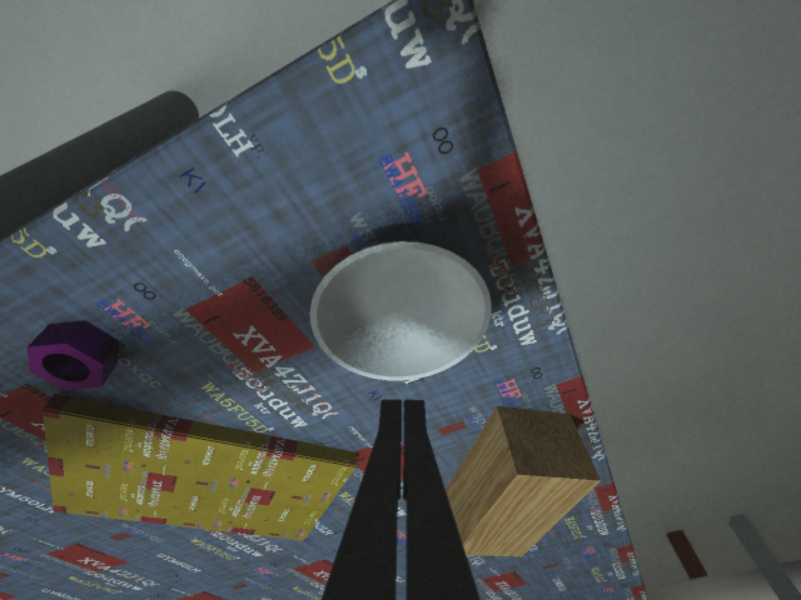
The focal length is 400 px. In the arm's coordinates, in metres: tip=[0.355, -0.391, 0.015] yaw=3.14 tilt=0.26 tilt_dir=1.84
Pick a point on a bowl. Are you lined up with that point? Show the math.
Bowl: at (401, 310)
Where the gripper would land: (394, 299)
Error right in the image ≈ 0.004 m
Error up in the image ≈ -0.007 m
Image right, in the arm's axes = (cos(yaw), sin(yaw)) = (cos(3.14), sin(3.14)) = (-1.000, 0.002)
Image up, in the arm's axes = (-sin(yaw), cos(yaw)) = (-0.002, -1.000)
Move = error right × image right + error up × image up = 0.004 × (-1.000, 0.002) + (-0.007) × (-0.002, -1.000) = (-0.004, 0.007) m
Goal = tip + move = (0.355, -0.391) + (-0.004, 0.007) = (0.351, -0.384) m
Distance to move = √((-0.004)² + 0.007²) = 0.008 m
Lined up (within 0.02 m)? 0.008 < 0.02, so yes
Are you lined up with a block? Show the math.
Block: at (518, 480)
Where the gripper would land: (394, 299)
Error right in the image ≈ 0.070 m
Error up in the image ≈ -0.104 m
Image right, in the arm's axes = (cos(yaw), sin(yaw)) = (cos(3.14), sin(3.14)) = (-1.000, 0.002)
Image up, in the arm's axes = (-sin(yaw), cos(yaw)) = (-0.002, -1.000)
Move = error right × image right + error up × image up = 0.070 × (-1.000, 0.002) + (-0.104) × (-0.002, -1.000) = (-0.070, 0.104) m
Goal = tip + move = (0.355, -0.391) + (-0.070, 0.104) = (0.285, -0.287) m
Distance to move = √((-0.070)² + 0.104²) = 0.125 m
Lined up (within 0.02 m)? 0.125 ≥ 0.02, so no
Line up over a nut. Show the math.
Nut: at (78, 345)
Where the gripper would land: (394, 299)
Error right in the image ≈ -0.155 m
Error up in the image ≈ -0.013 m
Image right, in the arm's axes = (cos(yaw), sin(yaw)) = (cos(3.14), sin(3.14)) = (-1.000, 0.002)
Image up, in the arm's axes = (-sin(yaw), cos(yaw)) = (-0.002, -1.000)
Move = error right × image right + error up × image up = -0.155 × (-1.000, 0.002) + (-0.013) × (-0.002, -1.000) = (0.155, 0.013) m
Goal = tip + move = (0.355, -0.391) + (0.155, 0.013) = (0.510, -0.378) m
Distance to move = √(0.155² + 0.013²) = 0.156 m
Lined up before the move (within 0.02 m)? 0.156 ≥ 0.02, so no
